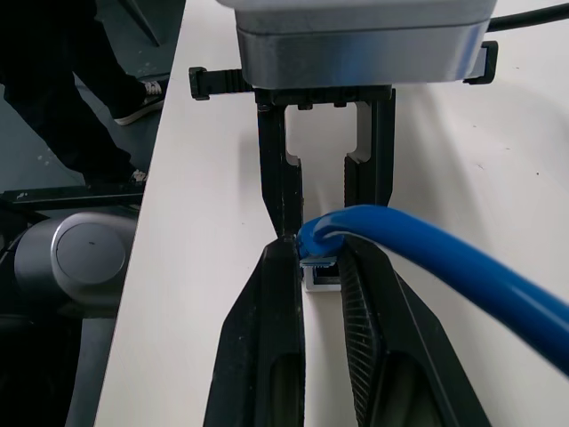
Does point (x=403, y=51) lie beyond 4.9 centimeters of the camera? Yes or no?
Yes
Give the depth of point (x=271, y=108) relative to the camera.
11.8 centimeters
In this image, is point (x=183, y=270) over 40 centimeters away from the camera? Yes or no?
No
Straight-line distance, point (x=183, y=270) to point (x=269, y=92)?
9.8 centimeters
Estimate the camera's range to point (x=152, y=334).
15.9 centimeters
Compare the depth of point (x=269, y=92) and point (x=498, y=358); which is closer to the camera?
Point (x=269, y=92)
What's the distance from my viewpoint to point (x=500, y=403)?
13.1 centimeters
